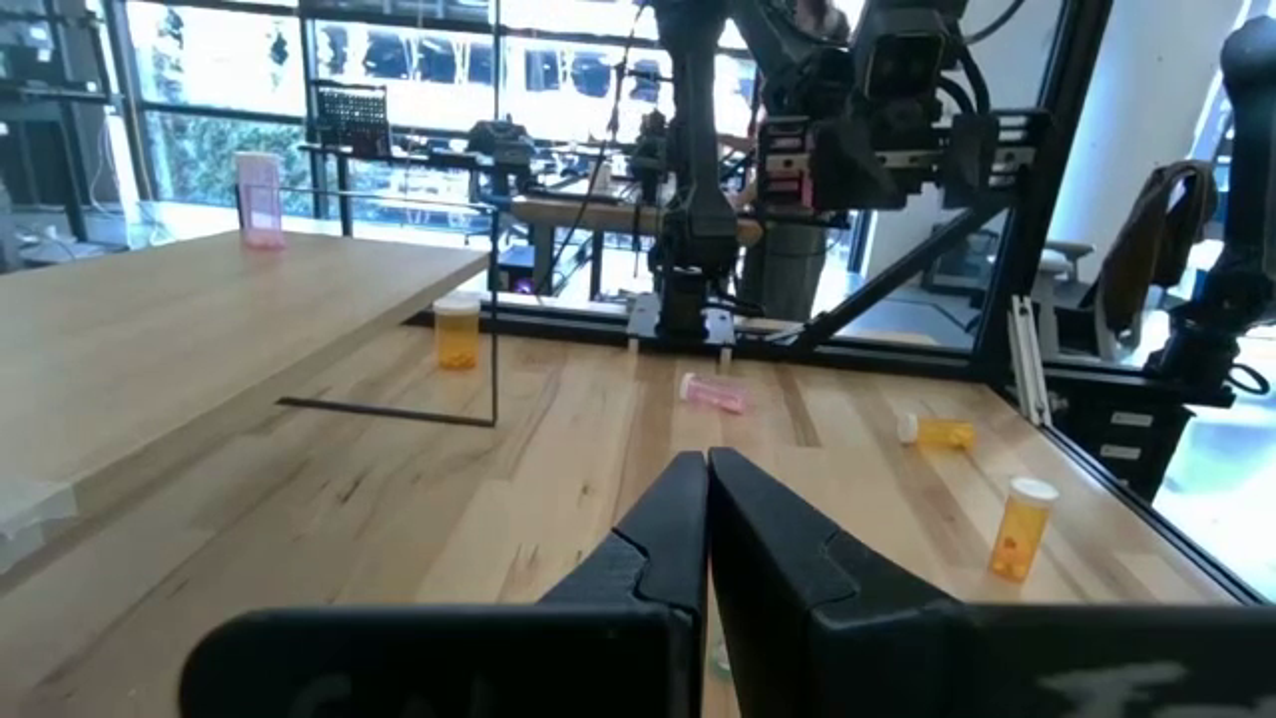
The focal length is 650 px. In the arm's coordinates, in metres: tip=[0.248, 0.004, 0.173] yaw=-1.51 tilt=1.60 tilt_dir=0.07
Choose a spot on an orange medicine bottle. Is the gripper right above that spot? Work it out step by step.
Orange medicine bottle: pixel (1029, 499)
Where the gripper would land: below the picture
Gap right in the picture ≈ 0.231 m
Gap up in the picture ≈ 0.242 m
Picture right, in the arm's axes = (cos(yaw), sin(yaw)) = (cos(-1.51), sin(-1.51)) = (0.061, -0.998)
Picture up, in the arm's axes = (-sin(yaw), cos(yaw)) = (0.998, 0.061)
Move = gap right × picture right + gap up × picture up = 0.231 × (0.061, -0.998) + 0.242 × (0.998, 0.061) = (0.256, -0.216) m
New position = tip + move = (0.248, 0.004) + (0.256, -0.216) = (0.504, -0.212) m
Length of the move = √(0.256² + (-0.216)²) = 0.335 m
Lined up (within 0.02 m)? 0.335 ≥ 0.02, so no
